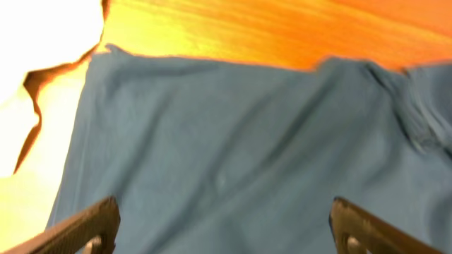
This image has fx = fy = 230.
> What's the distance between the gripper's fingertips and the dark cloth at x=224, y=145 in centimetres?
Roughly 18.5 centimeters.
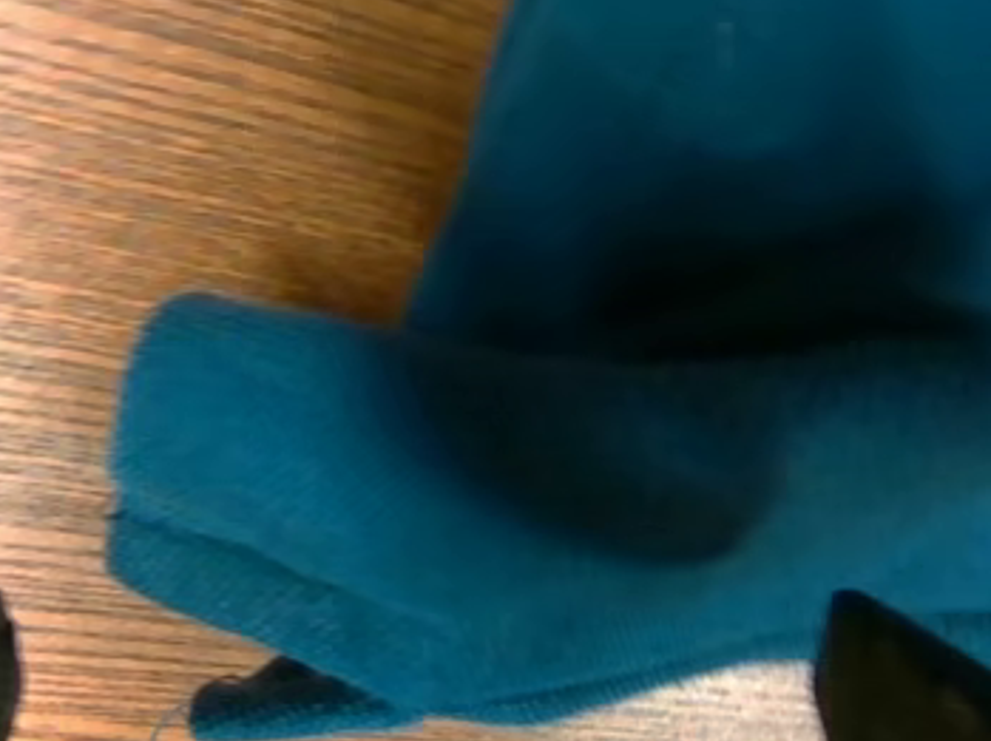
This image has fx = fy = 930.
> What's the distance between the gripper's fingertips and the blue garment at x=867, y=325 in centimetres?
Roughly 8.2 centimeters.
